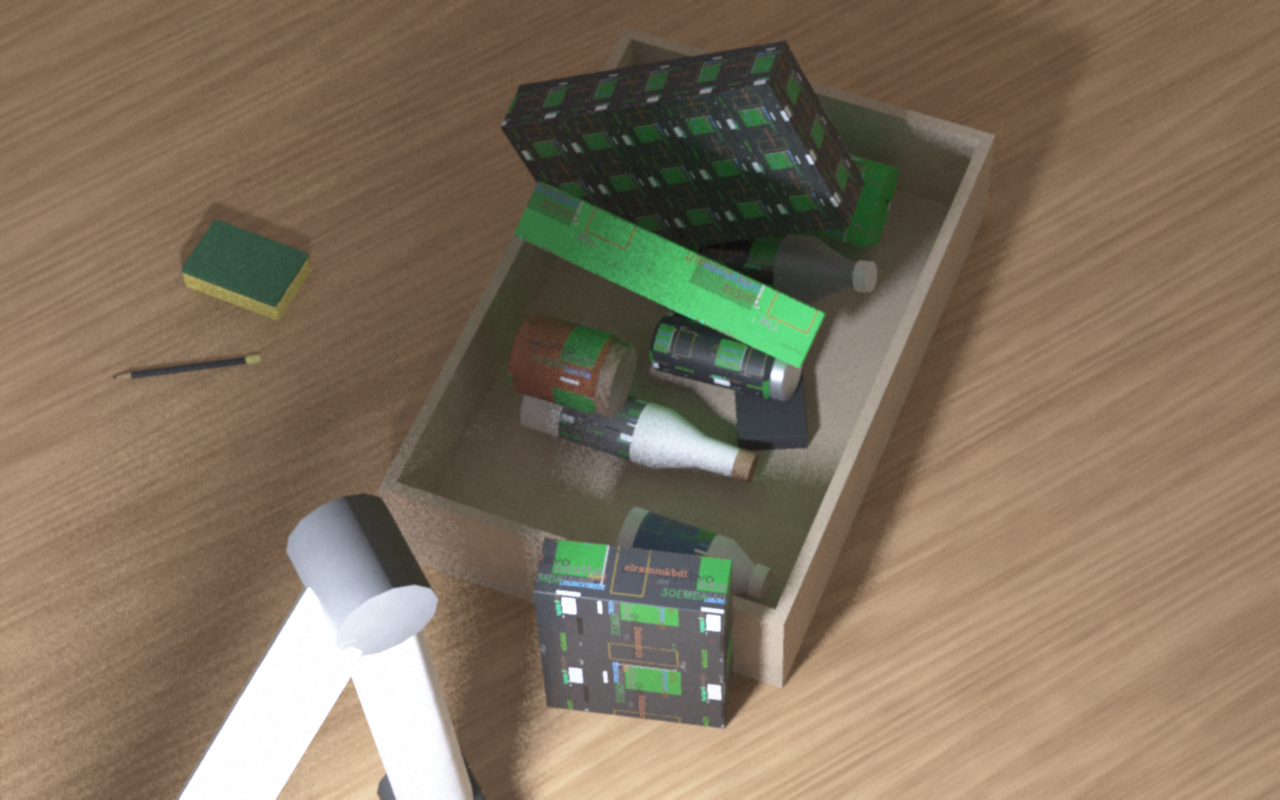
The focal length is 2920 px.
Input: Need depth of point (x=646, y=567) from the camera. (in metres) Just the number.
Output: 2.54
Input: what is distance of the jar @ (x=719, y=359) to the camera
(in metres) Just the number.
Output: 2.83
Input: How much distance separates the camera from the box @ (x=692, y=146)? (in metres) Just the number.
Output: 2.77
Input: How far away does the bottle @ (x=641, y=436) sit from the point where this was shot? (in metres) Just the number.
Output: 2.81
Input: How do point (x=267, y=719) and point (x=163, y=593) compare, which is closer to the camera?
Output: point (x=267, y=719)
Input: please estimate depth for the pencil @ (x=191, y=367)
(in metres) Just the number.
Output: 2.93
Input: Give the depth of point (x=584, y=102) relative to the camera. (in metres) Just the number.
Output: 2.80
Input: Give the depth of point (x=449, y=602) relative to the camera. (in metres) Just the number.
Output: 2.78
